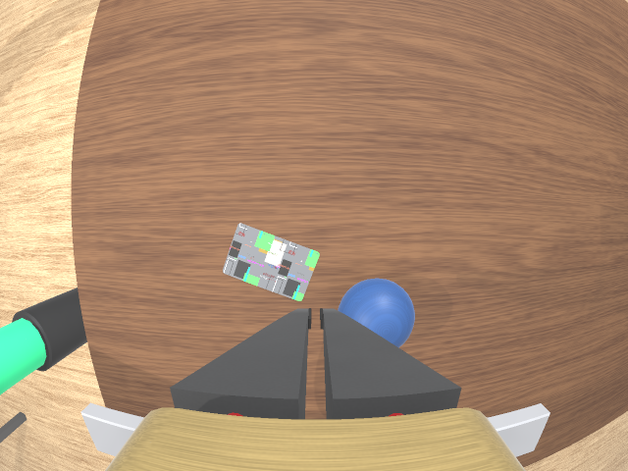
(1) What distance separates the surface at <19, 101> from the camera?
Solution: 36.5 inches
(2) the camera and the ball at <381, 309> less than 6 inches apart?
Solution: No
(3) please estimate depth for the card at <270, 262>
Solution: 12.0 inches
(4) The surface at <491, 228> and the surface at <43, 277>: which one is nearer to the camera?
Solution: The surface at <491, 228>
(5) distance camera the surface at <437, 341>
Solution: 12.7 inches
